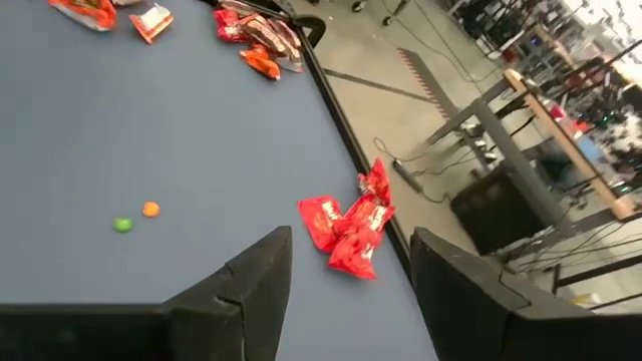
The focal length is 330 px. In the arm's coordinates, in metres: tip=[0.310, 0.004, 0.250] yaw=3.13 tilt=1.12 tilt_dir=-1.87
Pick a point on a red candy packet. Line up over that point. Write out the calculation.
Red candy packet: at (373, 182)
Spot straight below the gripper: below the image
Error right in the image ≈ 0.223 m
Error up in the image ≈ 0.284 m
Image right, in the arm's axes = (cos(yaw), sin(yaw)) = (cos(3.13), sin(3.13)) = (-1.000, 0.012)
Image up, in the arm's axes = (-sin(yaw), cos(yaw)) = (-0.012, -1.000)
Move = error right × image right + error up × image up = 0.223 × (-1.000, 0.012) + 0.284 × (-0.012, -1.000) = (-0.226, -0.281) m
New position = tip + move = (0.310, 0.004) + (-0.226, -0.281) = (0.084, -0.277) m
Distance to move = √((-0.226)² + (-0.281)²) = 0.361 m
Lined up before moving (within 0.02 m)? 0.361 ≥ 0.02, so no
